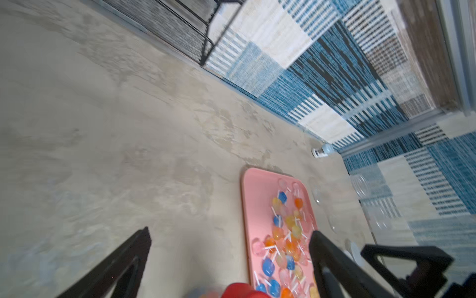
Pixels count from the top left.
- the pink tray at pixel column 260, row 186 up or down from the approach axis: down
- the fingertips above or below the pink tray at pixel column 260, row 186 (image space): below
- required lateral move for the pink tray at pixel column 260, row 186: right
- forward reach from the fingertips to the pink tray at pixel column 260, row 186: 21.1cm
